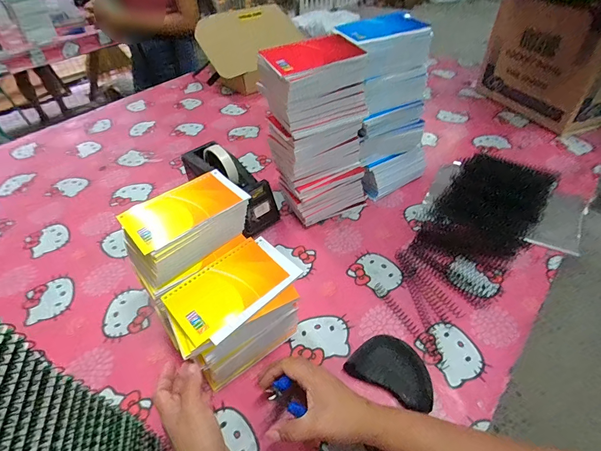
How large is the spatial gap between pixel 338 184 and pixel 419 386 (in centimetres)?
34.6

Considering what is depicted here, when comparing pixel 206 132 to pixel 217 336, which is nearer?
pixel 217 336

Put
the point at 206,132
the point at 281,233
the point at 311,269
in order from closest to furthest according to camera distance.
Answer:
1. the point at 311,269
2. the point at 281,233
3. the point at 206,132

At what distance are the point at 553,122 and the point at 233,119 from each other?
2.598ft

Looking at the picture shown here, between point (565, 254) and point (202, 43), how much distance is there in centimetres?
102.0

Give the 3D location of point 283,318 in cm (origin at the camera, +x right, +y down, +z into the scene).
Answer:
(-2.2, 12.1, 45.0)

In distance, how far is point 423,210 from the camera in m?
0.637

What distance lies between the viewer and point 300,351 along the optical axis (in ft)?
1.530

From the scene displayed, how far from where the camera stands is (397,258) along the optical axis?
56.7cm

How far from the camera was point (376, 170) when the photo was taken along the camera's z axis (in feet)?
2.110

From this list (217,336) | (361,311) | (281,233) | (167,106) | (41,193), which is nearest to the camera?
(217,336)

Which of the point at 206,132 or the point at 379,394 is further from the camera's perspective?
the point at 206,132

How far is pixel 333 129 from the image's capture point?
21.39 inches

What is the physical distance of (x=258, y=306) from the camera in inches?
15.44

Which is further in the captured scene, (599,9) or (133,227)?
(599,9)

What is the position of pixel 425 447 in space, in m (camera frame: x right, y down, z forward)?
(0.122, 0.216, 0.336)

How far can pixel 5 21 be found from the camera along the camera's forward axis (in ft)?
5.939

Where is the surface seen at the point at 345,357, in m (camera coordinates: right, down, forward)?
(0.059, 0.174, 0.455)

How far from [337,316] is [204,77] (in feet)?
3.207

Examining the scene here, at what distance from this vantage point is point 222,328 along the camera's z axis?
0.370 metres

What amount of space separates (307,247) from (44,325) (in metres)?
0.416

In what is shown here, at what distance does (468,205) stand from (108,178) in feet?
2.452

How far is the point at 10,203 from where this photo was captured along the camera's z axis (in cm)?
72.8
